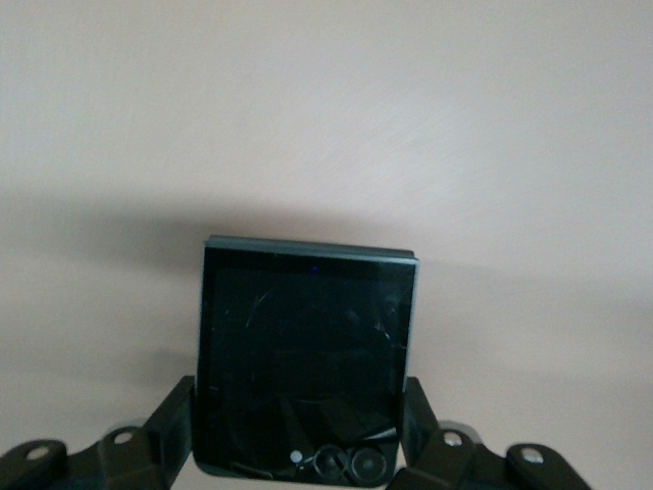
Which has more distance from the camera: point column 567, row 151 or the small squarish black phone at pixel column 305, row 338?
point column 567, row 151
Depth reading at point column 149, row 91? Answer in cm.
about 18.5 centimeters
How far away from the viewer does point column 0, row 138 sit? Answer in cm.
about 18.6 centimeters
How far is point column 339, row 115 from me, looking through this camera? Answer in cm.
about 18.9 centimeters
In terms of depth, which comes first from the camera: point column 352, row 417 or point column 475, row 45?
point column 352, row 417
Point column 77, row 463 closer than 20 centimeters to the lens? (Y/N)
Y
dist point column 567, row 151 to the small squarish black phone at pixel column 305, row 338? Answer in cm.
about 16.1 centimeters
